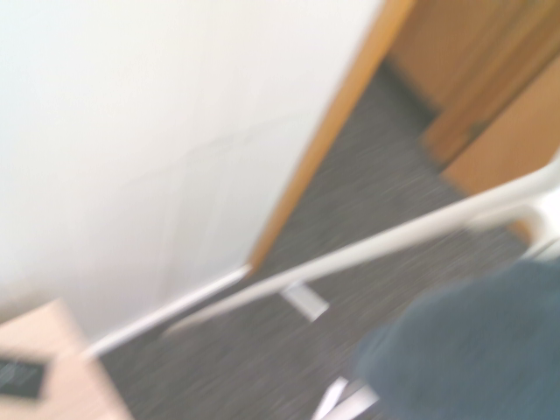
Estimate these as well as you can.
Q1. Let me know how far beyond the spot at (186,227) the spot at (490,106) sits along the viewing direction.
A1. 1.14 m

Q2. If I'm looking through this camera, how far away is the spot at (275,320)?
A2. 1.50 m

Q3. Give me the depth of the spot at (79,224).
A3. 0.76 m

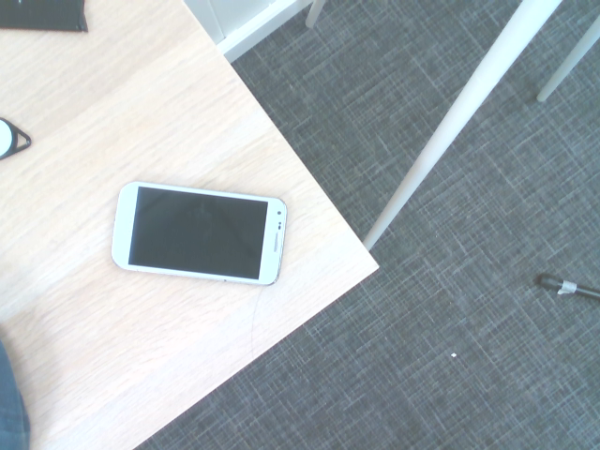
Q4. Let me know how far beyond the spot at (395,202) the spot at (584,22) sits along the viewing direction.
A4. 0.40 m

Q5. If I'm looking through this camera, how far away is the spot at (544,124)?
A5. 1.11 m

Q6. Give me the depth of the spot at (24,270).
A6. 0.44 m

